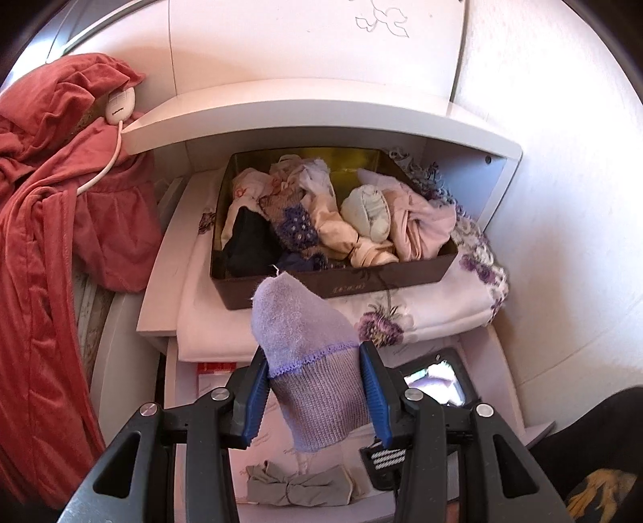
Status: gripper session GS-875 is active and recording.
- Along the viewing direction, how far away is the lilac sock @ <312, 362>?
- 0.096 m
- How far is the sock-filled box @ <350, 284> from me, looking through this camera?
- 0.252 m
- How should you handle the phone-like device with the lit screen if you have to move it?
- Gently, without pressing the screen
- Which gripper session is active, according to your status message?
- GS-875
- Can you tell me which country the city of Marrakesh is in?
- Morocco
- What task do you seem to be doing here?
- You seem to be putting a sock away in a box on the nightstand.
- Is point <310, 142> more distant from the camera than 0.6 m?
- no
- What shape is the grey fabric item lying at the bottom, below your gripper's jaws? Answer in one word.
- Bow
